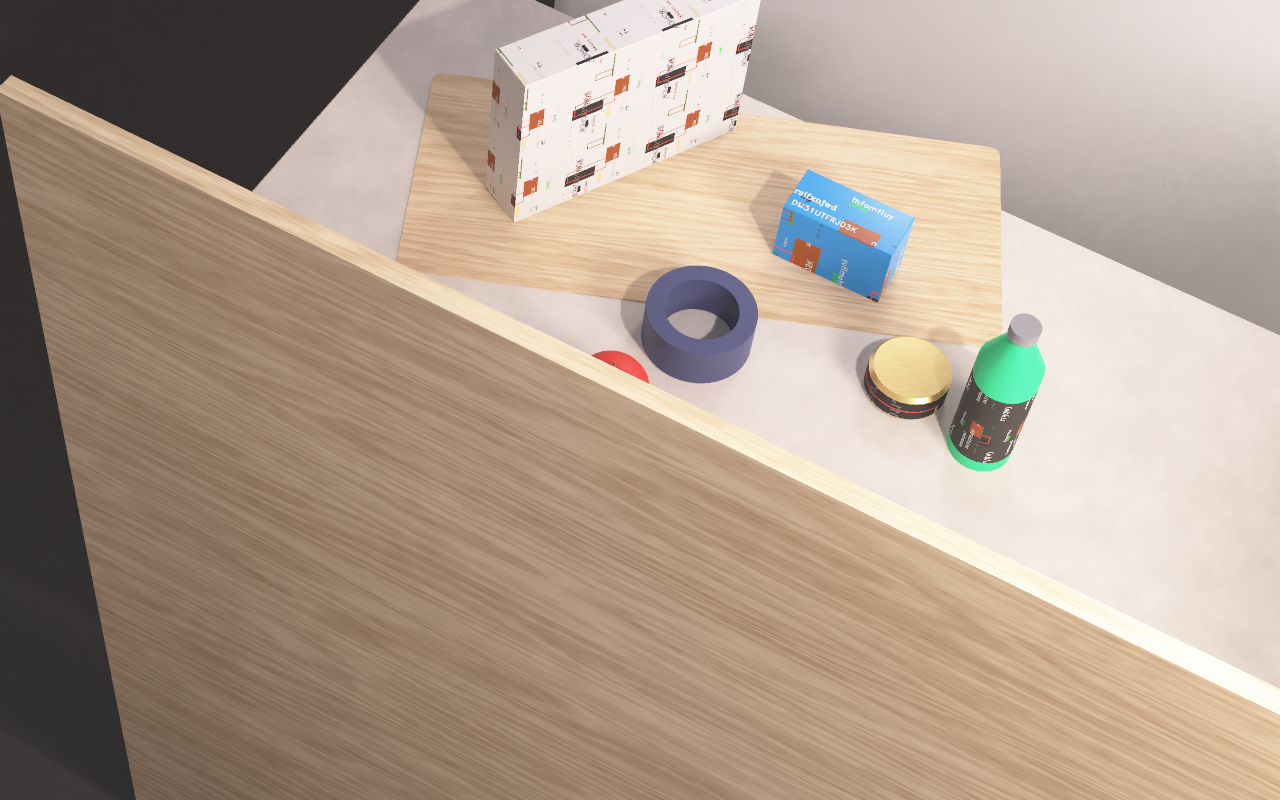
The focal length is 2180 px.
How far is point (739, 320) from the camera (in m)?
2.172
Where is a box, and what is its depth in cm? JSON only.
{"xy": [613, 96], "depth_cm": 221.0}
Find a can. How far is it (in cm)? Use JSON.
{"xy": [907, 377], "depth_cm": 217.0}
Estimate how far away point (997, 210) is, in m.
2.359
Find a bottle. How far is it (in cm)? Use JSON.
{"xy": [998, 396], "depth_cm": 205.6}
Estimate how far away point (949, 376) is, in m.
2.177
